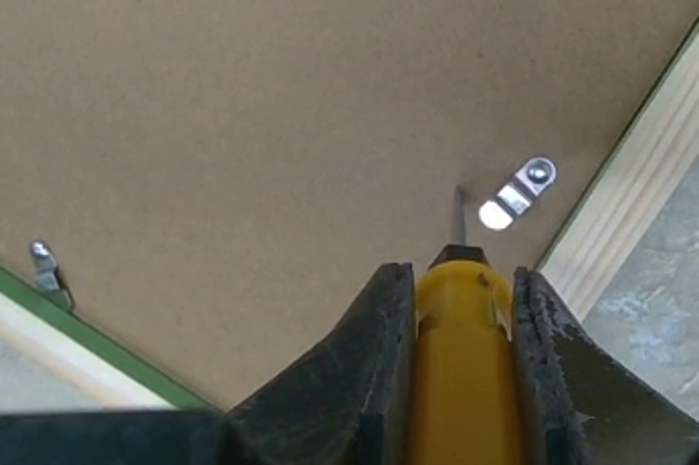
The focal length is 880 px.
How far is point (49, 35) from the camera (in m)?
0.23
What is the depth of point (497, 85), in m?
0.21
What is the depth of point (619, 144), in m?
0.20
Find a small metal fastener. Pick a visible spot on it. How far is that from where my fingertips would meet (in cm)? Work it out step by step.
Where the fingertips would meet: pixel (469, 295), depth ≈ 14.8 cm
Small metal fastener: pixel (51, 280), depth ≈ 25.6 cm
Ahead = object depth − fingertip depth = 25.6 − 14.8 = 10.8 cm
Right of the fingertips ≈ -12.4 cm
Down from the fingertips ≈ 1.5 cm
Total distance = √(ahead² + right² + down²) = √(10.8² + (-12.4)² + 1.5²) = 16.5 cm
